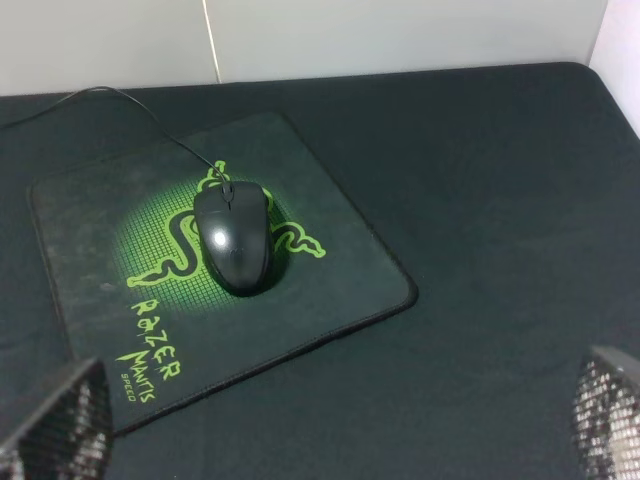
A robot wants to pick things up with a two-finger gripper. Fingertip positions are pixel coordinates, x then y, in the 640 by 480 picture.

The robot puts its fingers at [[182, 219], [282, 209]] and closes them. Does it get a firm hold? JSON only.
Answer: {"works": true}

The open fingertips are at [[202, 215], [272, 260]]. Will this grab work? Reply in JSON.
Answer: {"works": false, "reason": "too_narrow"}

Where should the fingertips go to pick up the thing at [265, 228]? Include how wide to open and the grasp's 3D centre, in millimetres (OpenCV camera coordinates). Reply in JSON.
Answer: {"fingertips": [[186, 246], [284, 228]], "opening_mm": 78, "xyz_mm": [-65, -5, 476]}

